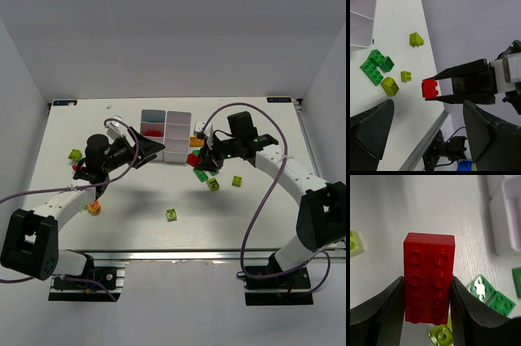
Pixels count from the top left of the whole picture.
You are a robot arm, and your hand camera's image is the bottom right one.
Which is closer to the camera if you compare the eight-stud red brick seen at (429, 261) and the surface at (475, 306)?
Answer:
The surface at (475, 306)
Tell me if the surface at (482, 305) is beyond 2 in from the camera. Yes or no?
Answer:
Yes
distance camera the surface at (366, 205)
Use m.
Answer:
Approximately 0.319 m
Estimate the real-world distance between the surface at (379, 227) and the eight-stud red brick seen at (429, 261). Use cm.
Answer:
Approximately 21.8 cm
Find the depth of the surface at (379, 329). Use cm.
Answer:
Approximately 7.7 cm
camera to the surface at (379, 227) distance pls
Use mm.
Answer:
Approximately 315 mm
